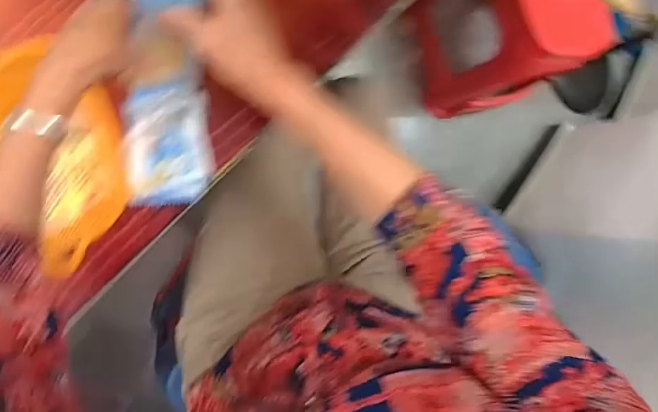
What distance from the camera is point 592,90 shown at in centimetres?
129.8

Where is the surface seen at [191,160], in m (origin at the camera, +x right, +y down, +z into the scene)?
(-0.135, -0.042, 0.414)

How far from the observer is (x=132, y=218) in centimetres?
43.0

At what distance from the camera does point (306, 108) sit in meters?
0.36

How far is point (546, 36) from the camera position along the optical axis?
75.1 cm

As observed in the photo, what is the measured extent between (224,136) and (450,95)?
0.81m

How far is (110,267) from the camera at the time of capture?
0.42m

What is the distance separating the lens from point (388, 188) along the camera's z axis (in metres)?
0.36

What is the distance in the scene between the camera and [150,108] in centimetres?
40.1

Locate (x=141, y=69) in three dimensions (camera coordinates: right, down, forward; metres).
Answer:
(-0.191, -0.133, 0.396)

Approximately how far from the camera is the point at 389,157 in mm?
364

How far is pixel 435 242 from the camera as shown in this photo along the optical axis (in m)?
0.35

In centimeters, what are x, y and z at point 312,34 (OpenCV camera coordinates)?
(-1.6, -17.8, 43.0)
